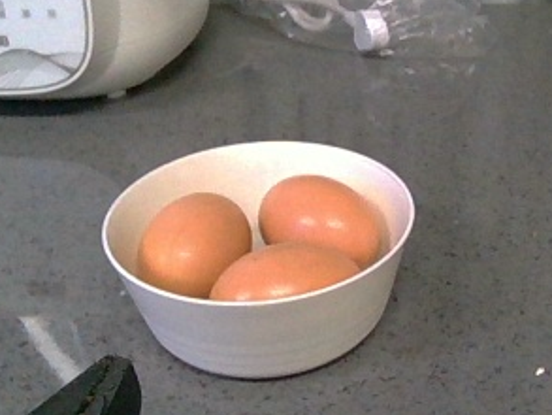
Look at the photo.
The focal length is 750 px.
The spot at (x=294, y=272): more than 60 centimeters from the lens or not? no
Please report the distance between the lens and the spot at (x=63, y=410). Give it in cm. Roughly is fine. Around 9 centimeters.
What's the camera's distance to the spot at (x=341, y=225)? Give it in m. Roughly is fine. That's 0.29 meters.
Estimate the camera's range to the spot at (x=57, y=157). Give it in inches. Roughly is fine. Somewhere near 18 inches.
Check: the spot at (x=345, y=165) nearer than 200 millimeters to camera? no
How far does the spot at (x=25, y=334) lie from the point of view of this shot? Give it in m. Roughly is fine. The camera is 0.31 meters from the spot at (x=25, y=334).
